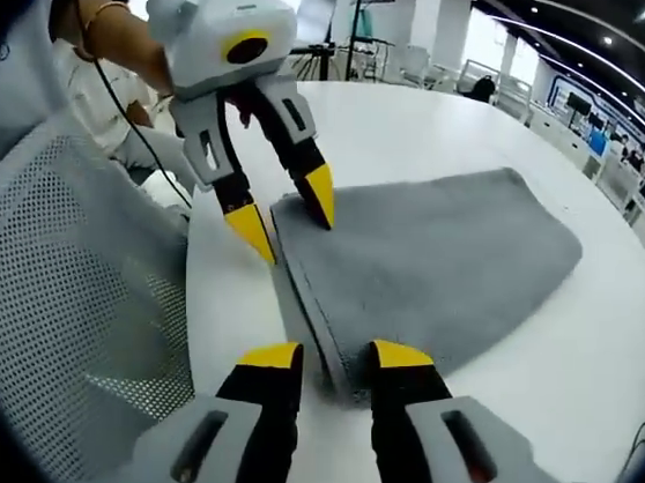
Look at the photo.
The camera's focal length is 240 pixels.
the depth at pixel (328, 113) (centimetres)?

41.9 centimetres

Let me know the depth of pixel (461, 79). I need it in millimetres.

2073 millimetres

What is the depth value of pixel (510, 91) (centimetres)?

172.5 centimetres

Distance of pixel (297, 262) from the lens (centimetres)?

17.4 centimetres

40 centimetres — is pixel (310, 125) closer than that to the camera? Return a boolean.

True

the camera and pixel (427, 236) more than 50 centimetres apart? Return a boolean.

False

